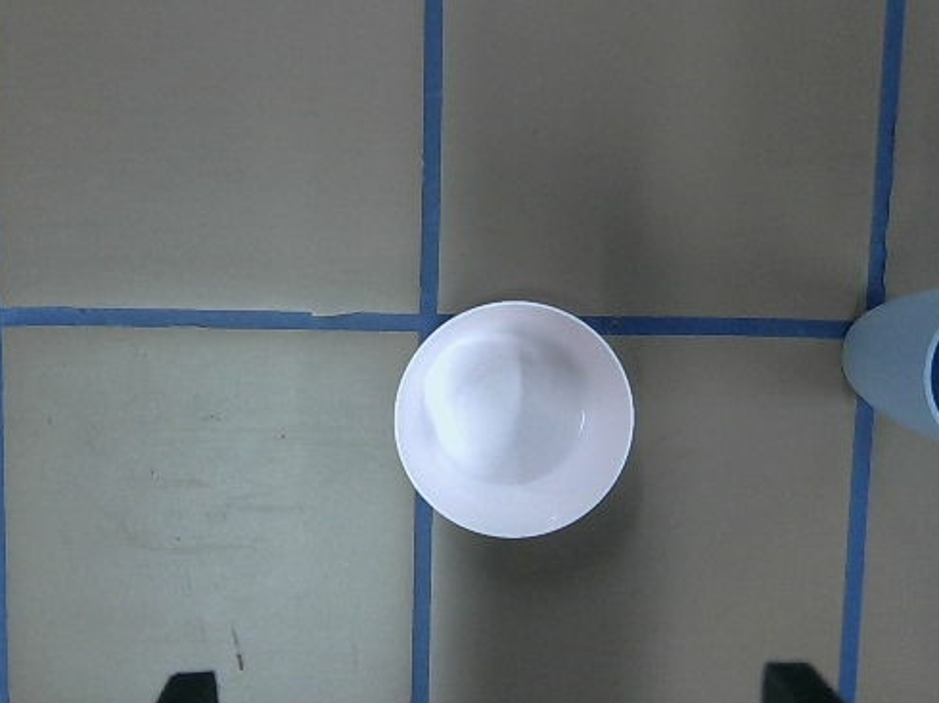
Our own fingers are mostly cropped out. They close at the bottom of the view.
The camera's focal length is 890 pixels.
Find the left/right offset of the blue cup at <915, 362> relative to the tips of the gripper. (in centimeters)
Right 20.8 centimeters
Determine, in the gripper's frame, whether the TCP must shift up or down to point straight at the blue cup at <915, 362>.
Up
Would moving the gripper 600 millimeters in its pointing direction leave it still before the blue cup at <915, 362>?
No
